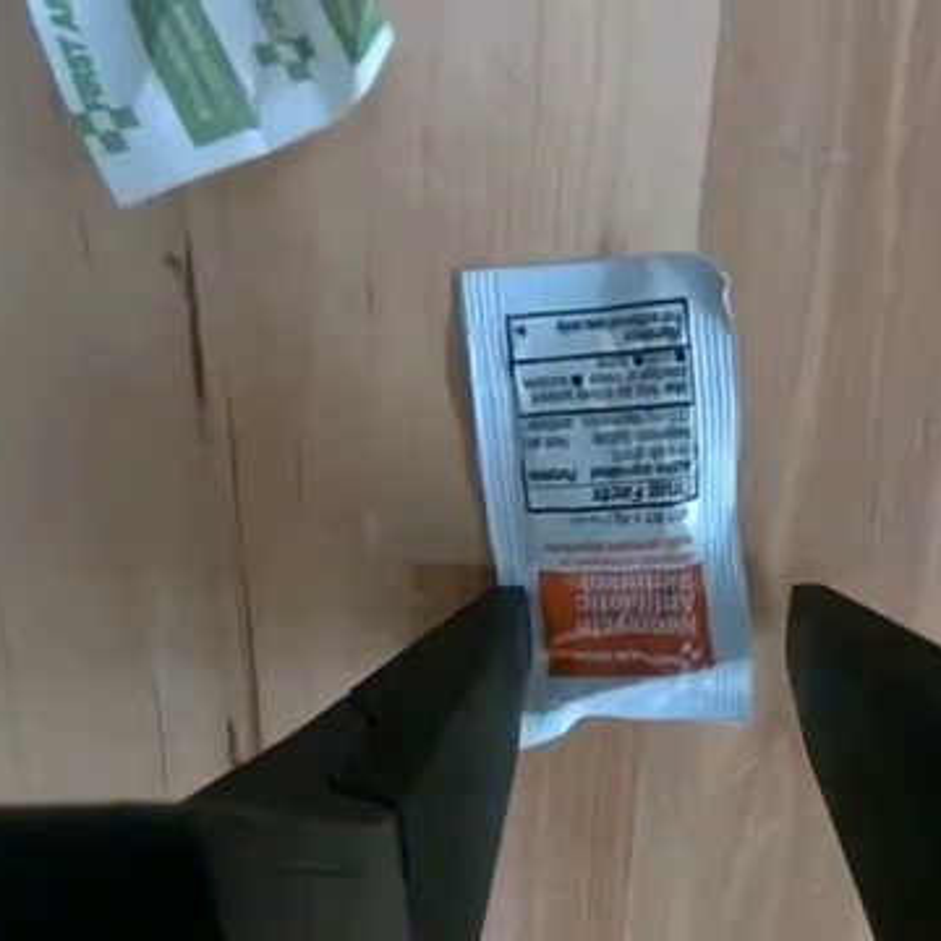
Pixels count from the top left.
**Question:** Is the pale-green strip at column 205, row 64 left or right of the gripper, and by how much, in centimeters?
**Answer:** left by 4.7

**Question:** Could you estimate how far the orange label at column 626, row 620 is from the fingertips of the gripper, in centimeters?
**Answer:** 0.6

